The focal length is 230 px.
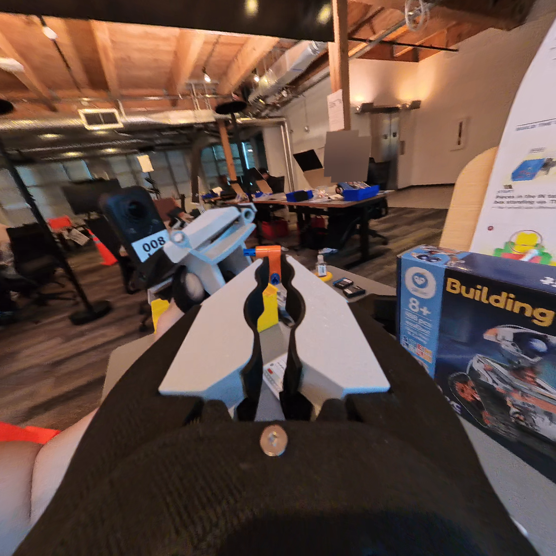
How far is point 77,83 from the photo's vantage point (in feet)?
15.885

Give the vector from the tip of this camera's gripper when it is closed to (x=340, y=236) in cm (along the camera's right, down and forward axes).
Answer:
(75.4, -48.6, 264.6)

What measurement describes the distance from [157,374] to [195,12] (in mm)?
3221

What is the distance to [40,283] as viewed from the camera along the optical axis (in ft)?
9.674

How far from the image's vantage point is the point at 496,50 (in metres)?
4.648

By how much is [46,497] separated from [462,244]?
1.951 feet

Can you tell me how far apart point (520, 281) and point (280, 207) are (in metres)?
3.445

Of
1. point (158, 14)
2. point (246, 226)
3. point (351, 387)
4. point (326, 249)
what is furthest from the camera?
point (326, 249)

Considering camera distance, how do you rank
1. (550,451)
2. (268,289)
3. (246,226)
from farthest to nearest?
(268,289)
(550,451)
(246,226)

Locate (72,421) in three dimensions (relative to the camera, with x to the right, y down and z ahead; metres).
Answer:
(-1.163, 0.810, 1.319)

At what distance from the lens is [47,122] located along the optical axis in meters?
4.641

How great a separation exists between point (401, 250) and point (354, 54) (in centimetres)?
438.9

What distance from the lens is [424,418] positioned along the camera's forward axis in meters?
0.058

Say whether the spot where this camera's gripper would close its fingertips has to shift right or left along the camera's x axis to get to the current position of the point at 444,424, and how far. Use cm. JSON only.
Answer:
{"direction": "right", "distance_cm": 4.2}

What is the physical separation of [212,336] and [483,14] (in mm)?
6678

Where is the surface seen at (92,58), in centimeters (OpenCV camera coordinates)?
(-330.6, -391.6, 416.4)

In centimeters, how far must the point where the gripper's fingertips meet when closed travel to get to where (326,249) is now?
303.0

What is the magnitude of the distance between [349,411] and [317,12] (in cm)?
396.1

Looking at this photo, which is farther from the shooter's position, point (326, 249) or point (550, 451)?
point (326, 249)

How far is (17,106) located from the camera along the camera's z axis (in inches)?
181.98

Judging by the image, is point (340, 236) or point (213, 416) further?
point (340, 236)

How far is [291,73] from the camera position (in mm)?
4153

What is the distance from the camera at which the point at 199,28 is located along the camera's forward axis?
2.149 m

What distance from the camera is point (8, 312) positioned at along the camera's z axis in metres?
2.747

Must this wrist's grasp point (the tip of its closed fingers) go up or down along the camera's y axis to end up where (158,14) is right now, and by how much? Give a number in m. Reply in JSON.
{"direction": "up", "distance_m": 2.234}

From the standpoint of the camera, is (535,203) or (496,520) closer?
(496,520)

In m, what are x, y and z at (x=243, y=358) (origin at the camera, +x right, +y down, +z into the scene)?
(-0.011, 0.025, 0.072)
